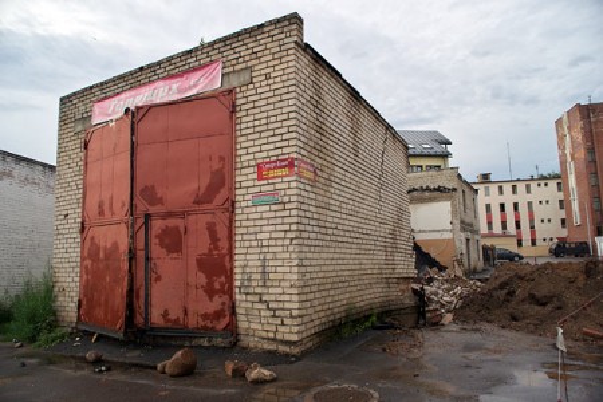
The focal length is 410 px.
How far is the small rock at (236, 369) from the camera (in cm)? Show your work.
Opposite edges: (224, 368), (247, 368)
Real span ≈ 28.0 cm
Span in pixels = 247 - 224 = 23 px
Depth = focal length * real span / span in pixels = 410 * 28.0 / 23 = 499.1 cm
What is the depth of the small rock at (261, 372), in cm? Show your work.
Opposite edges: (244, 374), (276, 374)
Real span ≈ 35.9 cm
Span in pixels = 276 - 244 = 32 px
Depth = focal length * real span / span in pixels = 410 * 35.9 / 32 = 460.0 cm
